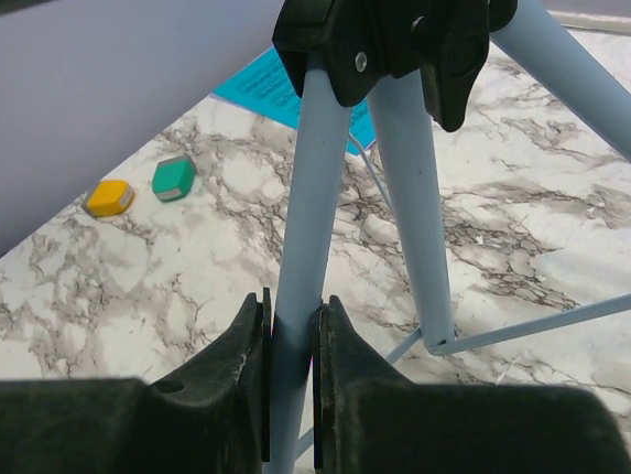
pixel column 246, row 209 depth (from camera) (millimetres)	451
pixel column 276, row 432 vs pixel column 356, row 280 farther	pixel column 356, row 280
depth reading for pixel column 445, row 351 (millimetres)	285
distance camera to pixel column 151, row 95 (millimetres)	627
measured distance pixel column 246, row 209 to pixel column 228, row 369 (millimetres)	375
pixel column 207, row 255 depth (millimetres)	425
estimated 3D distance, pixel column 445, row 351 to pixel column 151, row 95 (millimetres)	548
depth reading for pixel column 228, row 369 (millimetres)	83
